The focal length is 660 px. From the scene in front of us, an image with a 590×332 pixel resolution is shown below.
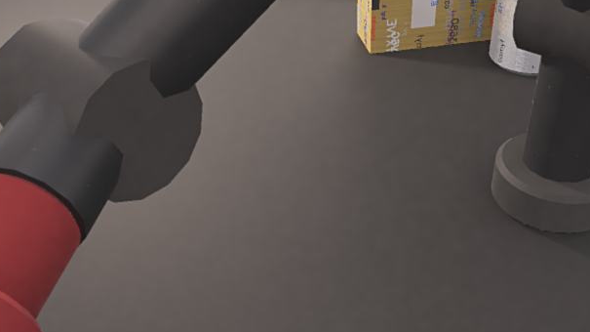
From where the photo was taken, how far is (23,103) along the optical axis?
11.88 inches

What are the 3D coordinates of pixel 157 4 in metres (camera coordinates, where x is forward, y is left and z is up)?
(0.290, 0.060, 0.070)

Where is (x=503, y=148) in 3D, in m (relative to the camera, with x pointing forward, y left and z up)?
(0.507, -0.162, 0.013)

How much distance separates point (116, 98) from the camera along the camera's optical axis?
0.958ft

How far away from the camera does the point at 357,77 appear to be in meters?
0.682

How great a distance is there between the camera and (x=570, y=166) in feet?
1.512

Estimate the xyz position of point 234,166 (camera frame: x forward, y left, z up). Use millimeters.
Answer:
(565, 51, 0)

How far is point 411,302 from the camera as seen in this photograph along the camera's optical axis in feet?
1.415

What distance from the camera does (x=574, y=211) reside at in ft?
1.507

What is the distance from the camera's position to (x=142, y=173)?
32.0cm

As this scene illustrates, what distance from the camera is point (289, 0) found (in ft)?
2.816

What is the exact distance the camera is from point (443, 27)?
721 mm
